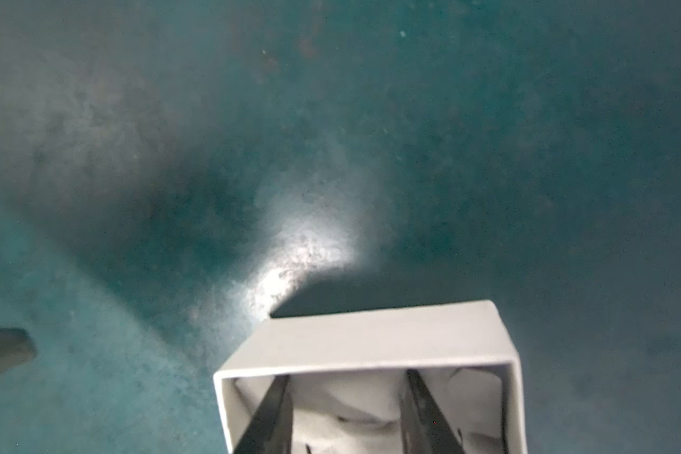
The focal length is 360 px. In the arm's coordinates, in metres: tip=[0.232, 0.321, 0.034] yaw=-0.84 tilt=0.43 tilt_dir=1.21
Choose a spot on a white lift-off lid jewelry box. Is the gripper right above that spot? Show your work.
White lift-off lid jewelry box: at (433, 339)
Spot straight below the gripper: (341, 392)
Offset right in the image ~ 0.023 m
Offset up in the image ~ 0.015 m
Image right, in the arm's axes = (cos(yaw), sin(yaw)) = (cos(-0.84), sin(-0.84)) = (0.667, -0.745)
Image up, in the arm's axes = (-sin(yaw), cos(yaw)) = (0.745, 0.667)
Move = offset right * image right + offset up * image up = 0.023 * (0.667, -0.745) + 0.015 * (0.745, 0.667) = (0.027, -0.007) m
New position = tip + move = (0.232, 0.321) + (0.027, -0.007) = (0.259, 0.314) m
Length of the move = sqrt(0.027**2 + (-0.007)**2) = 0.028 m
Lined up (within 0.02 m)? 0.028 >= 0.02, so no
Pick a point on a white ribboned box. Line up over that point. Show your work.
White ribboned box: at (345, 357)
Spot straight below the gripper: (341, 392)
Offset right in the image ~ 0.002 m
Offset up in the image ~ 0.011 m
Image right, in the arm's axes = (cos(yaw), sin(yaw)) = (cos(-0.84), sin(-0.84)) = (0.667, -0.745)
Image up, in the arm's axes = (-sin(yaw), cos(yaw)) = (0.745, 0.667)
Move = offset right * image right + offset up * image up = 0.002 * (0.667, -0.745) + 0.011 * (0.745, 0.667) = (0.010, 0.006) m
New position = tip + move = (0.232, 0.321) + (0.010, 0.006) = (0.242, 0.327) m
Length of the move = sqrt(0.010**2 + 0.006**2) = 0.012 m
Lined up before moving (within 0.02 m)? 0.012 < 0.02, so yes
